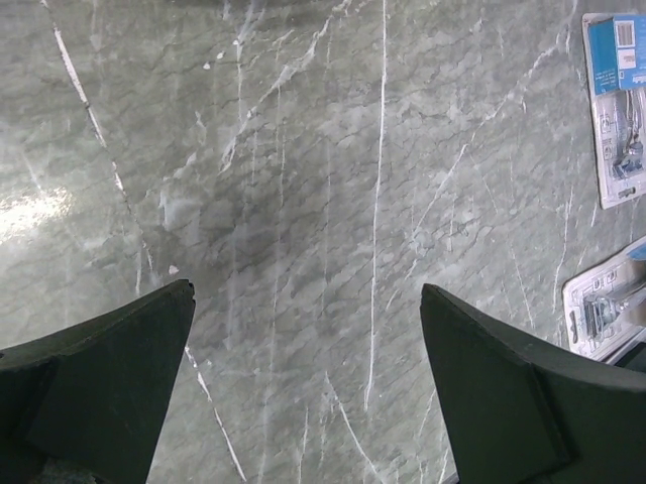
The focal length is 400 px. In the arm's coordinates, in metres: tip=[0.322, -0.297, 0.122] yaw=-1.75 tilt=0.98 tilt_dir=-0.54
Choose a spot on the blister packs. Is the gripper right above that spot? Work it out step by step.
Blister packs: pixel (617, 101)
Spot straight below the gripper: (231, 272)
Gap right in the picture ≈ 0.404 m
Gap up in the picture ≈ 0.176 m
Picture right, in the arm's axes = (cos(yaw), sin(yaw)) = (cos(-1.75), sin(-1.75)) = (-0.178, -0.984)
Picture up, in the arm's axes = (-sin(yaw), cos(yaw)) = (0.984, -0.178)
Move = gap right * picture right + gap up * picture up = 0.404 * (-0.178, -0.984) + 0.176 * (0.984, -0.178) = (0.101, -0.429) m
Goal = tip + move = (0.322, -0.297) + (0.101, -0.429) = (0.423, -0.726) m
Distance to move = sqrt(0.101^2 + (-0.429)^2) = 0.441 m
Lined up (within 0.02 m)? 0.441 >= 0.02, so no
